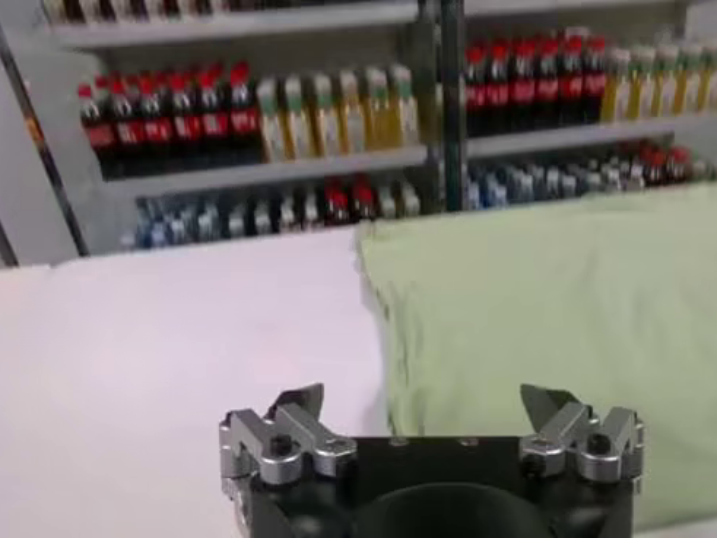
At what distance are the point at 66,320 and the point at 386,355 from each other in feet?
1.11

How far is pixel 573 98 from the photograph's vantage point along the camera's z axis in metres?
1.32

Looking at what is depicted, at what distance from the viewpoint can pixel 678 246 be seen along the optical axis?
0.52m

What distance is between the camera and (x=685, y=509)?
25.3 centimetres

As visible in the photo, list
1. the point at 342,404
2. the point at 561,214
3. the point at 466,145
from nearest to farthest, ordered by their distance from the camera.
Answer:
1. the point at 342,404
2. the point at 561,214
3. the point at 466,145

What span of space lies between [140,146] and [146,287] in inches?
34.03

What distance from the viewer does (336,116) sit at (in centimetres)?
129.3

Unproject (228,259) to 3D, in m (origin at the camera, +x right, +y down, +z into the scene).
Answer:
(-0.158, -0.011, 0.605)

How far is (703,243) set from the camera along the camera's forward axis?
525 mm

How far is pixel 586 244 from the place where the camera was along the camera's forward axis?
55.0cm

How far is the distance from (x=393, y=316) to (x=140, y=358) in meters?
0.23

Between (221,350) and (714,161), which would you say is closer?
(221,350)

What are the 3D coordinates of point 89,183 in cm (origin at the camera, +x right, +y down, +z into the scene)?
(-70.5, -22.4, 132.3)

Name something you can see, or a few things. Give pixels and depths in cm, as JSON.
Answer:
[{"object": "shirt", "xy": [628, 322], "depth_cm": 41.0}]

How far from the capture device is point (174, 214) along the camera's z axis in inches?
58.55

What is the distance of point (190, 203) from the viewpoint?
4.969ft

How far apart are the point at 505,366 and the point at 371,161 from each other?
1.01 meters

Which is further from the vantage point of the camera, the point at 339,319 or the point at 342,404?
the point at 339,319
